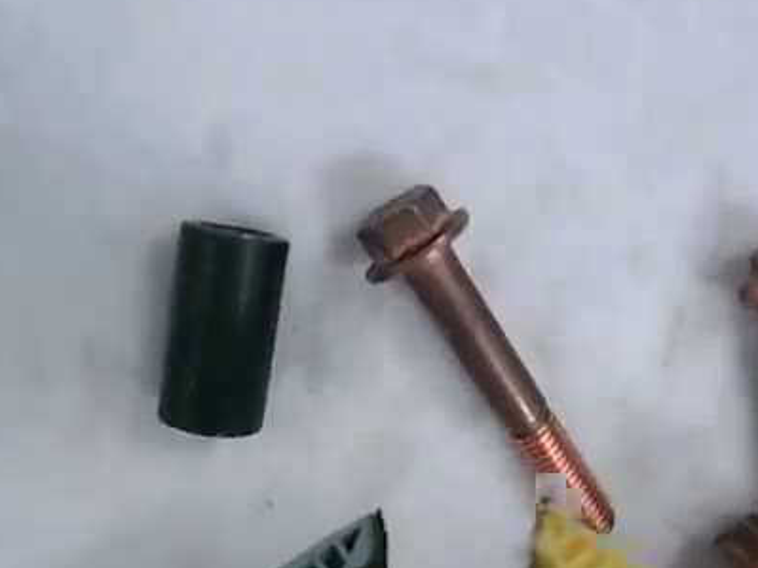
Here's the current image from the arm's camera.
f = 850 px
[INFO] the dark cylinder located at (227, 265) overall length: 38mm.
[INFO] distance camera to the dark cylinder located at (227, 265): 153mm.
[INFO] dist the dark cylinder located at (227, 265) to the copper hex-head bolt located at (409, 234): 33mm.
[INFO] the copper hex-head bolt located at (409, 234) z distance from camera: 157mm.
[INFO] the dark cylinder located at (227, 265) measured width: 19mm.
